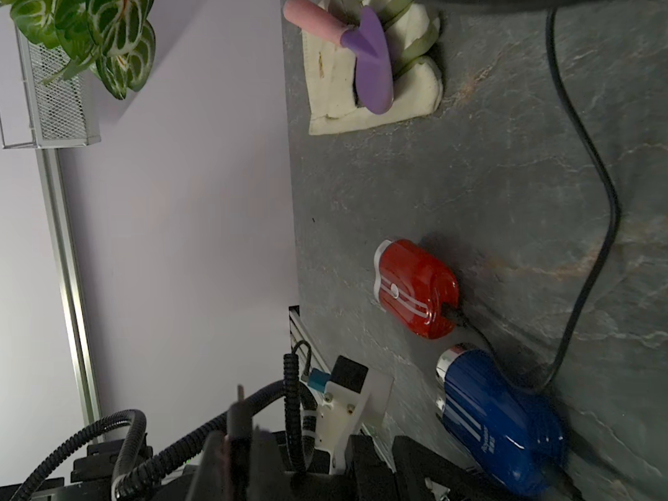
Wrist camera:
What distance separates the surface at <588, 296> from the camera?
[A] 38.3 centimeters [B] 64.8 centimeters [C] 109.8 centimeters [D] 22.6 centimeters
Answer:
D
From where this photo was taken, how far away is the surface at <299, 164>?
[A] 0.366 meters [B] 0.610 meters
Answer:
B
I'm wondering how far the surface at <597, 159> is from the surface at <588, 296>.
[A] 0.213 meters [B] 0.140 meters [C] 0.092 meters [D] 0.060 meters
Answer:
D
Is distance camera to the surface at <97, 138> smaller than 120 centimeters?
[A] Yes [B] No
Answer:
A
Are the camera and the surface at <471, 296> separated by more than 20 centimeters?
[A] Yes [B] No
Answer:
A
